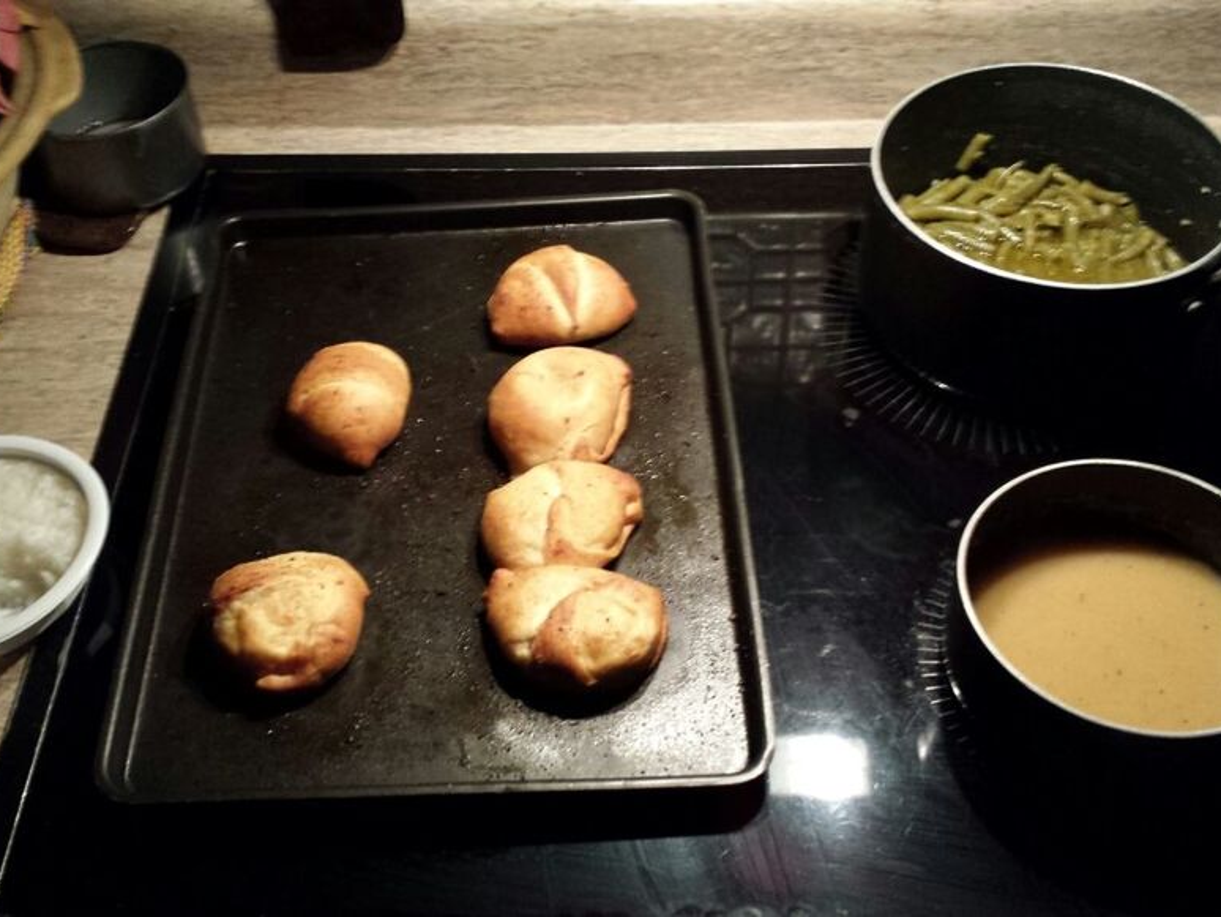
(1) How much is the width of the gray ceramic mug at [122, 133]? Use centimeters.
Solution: approx. 7.6 cm
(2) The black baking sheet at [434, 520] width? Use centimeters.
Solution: approx. 31.9 cm
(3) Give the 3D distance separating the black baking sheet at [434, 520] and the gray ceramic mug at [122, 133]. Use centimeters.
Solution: approx. 27.6 cm
